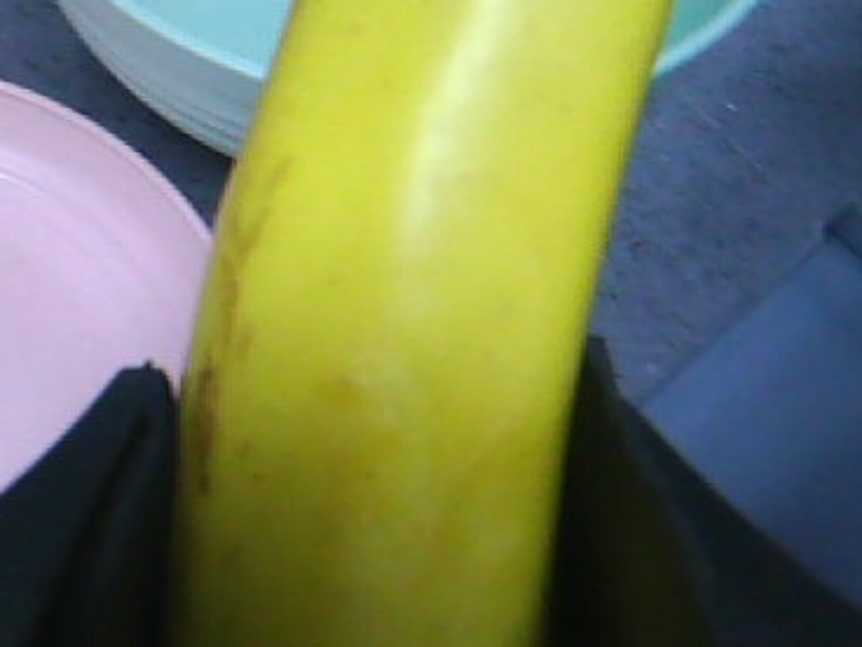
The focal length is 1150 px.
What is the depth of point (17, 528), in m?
0.088
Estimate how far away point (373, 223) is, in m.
0.105
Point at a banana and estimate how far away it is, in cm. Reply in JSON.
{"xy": [422, 198], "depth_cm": 10.5}
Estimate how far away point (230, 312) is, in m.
0.110
